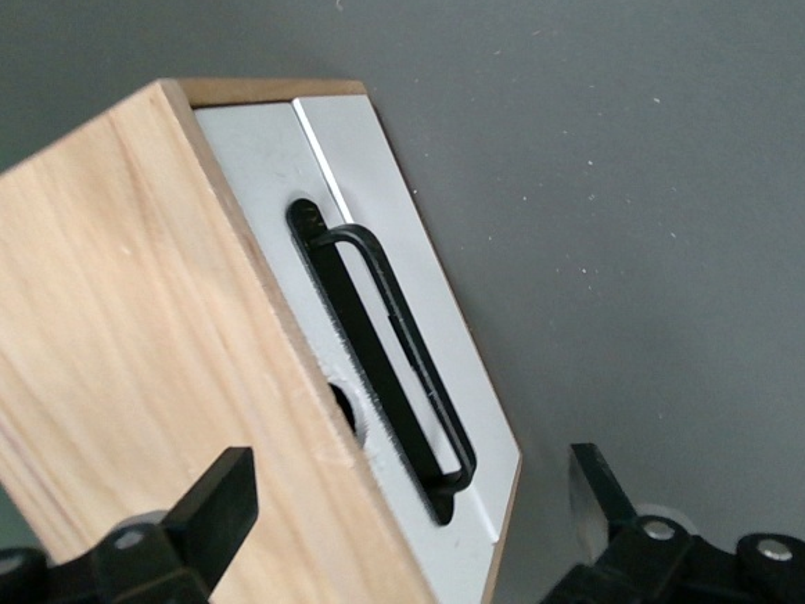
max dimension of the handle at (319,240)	165 mm
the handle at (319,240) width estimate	36 mm
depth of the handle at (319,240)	276 mm
